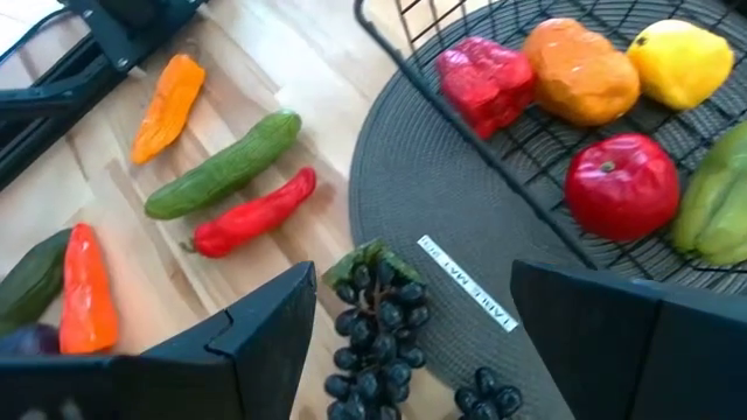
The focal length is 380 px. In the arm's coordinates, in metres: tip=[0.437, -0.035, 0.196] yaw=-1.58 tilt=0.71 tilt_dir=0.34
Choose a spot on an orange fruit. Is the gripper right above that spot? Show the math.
Orange fruit: pixel (580, 70)
Spot straight below the gripper: (467, 308)
Error right in the picture ≈ 0.093 m
Error up in the picture ≈ 0.159 m
Picture right, in the arm's axes = (cos(yaw), sin(yaw)) = (cos(-1.58), sin(-1.58)) = (-0.009, -1.000)
Picture up, in the arm's axes = (-sin(yaw), cos(yaw)) = (1.000, -0.009)
Move = error right × picture right + error up × picture up = 0.093 × (-0.009, -1.000) + 0.159 × (1.000, -0.009) = (0.158, -0.094) m
Goal = tip + move = (0.437, -0.035) + (0.158, -0.094) = (0.595, -0.129) m
Length of the move = √(0.158² + (-0.094)²) = 0.184 m
Lined up (within 0.02 m)? 0.184 ≥ 0.02, so no
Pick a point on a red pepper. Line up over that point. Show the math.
Red pepper: pixel (484, 82)
Spot straight below the gripper: (467, 308)
Error right in the picture ≈ 0.027 m
Error up in the picture ≈ 0.156 m
Picture right, in the arm's axes = (cos(yaw), sin(yaw)) = (cos(-1.58), sin(-1.58)) = (-0.009, -1.000)
Picture up, in the arm's axes = (-sin(yaw), cos(yaw)) = (1.000, -0.009)
Move = error right × picture right + error up × picture up = 0.027 × (-0.009, -1.000) + 0.156 × (1.000, -0.009) = (0.156, -0.028) m
Goal = tip + move = (0.437, -0.035) + (0.156, -0.028) = (0.593, -0.063) m
Length of the move = √(0.156² + (-0.028)²) = 0.158 m
Lined up before the move (within 0.02 m)? 0.158 ≥ 0.02, so no
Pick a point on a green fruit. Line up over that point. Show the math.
Green fruit: pixel (714, 198)
Spot straight below the gripper: (467, 308)
Error right in the picture ≈ 0.151 m
Error up in the picture ≈ 0.058 m
Picture right, in the arm's axes = (cos(yaw), sin(yaw)) = (cos(-1.58), sin(-1.58)) = (-0.009, -1.000)
Picture up, in the arm's axes = (-sin(yaw), cos(yaw)) = (1.000, -0.009)
Move = error right × picture right + error up × picture up = 0.151 × (-0.009, -1.000) + 0.058 × (1.000, -0.009) = (0.057, -0.152) m
Goal = tip + move = (0.437, -0.035) + (0.057, -0.152) = (0.494, -0.187) m
Length of the move = √(0.057² + (-0.152)²) = 0.162 m
Lined up before the move (within 0.02 m)? 0.162 ≥ 0.02, so no
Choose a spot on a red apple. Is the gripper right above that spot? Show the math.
Red apple: pixel (621, 184)
Spot straight below the gripper: (467, 308)
Error right in the picture ≈ 0.101 m
Error up in the picture ≈ 0.069 m
Picture right, in the arm's axes = (cos(yaw), sin(yaw)) = (cos(-1.58), sin(-1.58)) = (-0.009, -1.000)
Picture up, in the arm's axes = (-sin(yaw), cos(yaw)) = (1.000, -0.009)
Move = error right × picture right + error up × picture up = 0.101 × (-0.009, -1.000) + 0.069 × (1.000, -0.009) = (0.068, -0.102) m
Goal = tip + move = (0.437, -0.035) + (0.068, -0.102) = (0.505, -0.137) m
Length of the move = √(0.068² + (-0.102)²) = 0.123 m
Lined up (within 0.02 m)? 0.123 ≥ 0.02, so no
